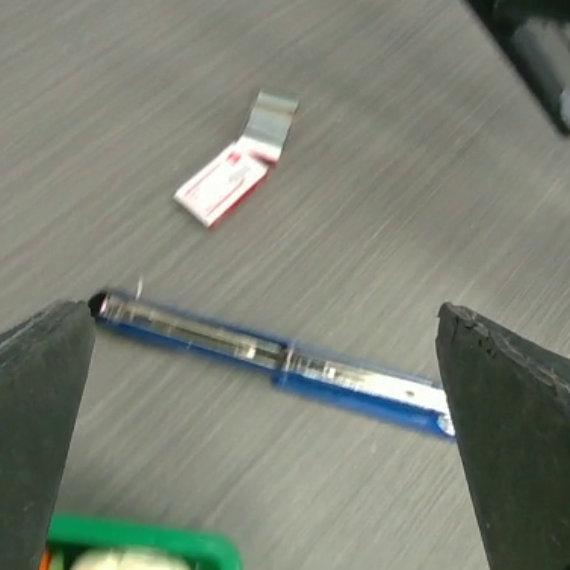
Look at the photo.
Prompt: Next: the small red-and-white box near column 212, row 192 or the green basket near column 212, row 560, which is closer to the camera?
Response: the green basket

